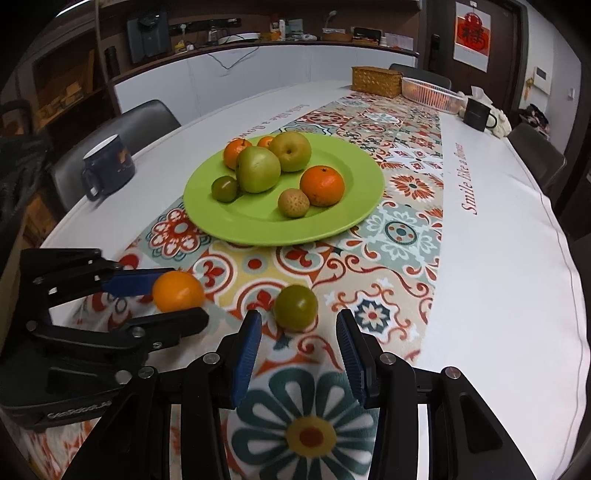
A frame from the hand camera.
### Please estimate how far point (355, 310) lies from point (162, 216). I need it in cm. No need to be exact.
23 cm

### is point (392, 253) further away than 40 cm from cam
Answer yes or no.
no

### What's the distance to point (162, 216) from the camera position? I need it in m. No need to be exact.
0.23 m

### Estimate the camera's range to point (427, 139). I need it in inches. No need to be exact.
14 in

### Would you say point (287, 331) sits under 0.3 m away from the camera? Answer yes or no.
yes

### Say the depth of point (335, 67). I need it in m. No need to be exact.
1.37 m

